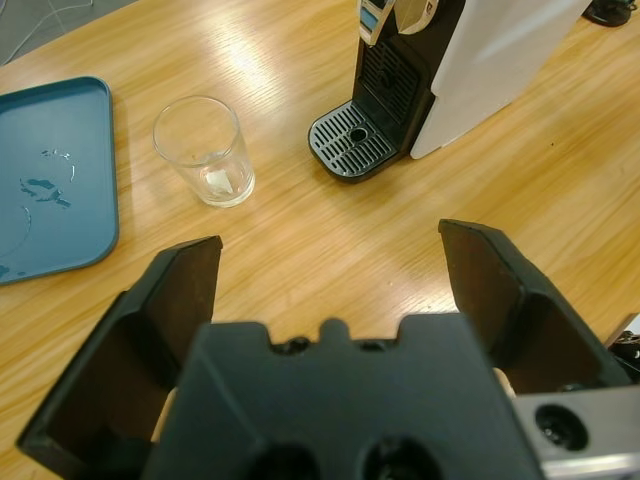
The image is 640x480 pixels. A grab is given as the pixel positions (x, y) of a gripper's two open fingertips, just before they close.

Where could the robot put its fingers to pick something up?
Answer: [[156, 164], [246, 124]]

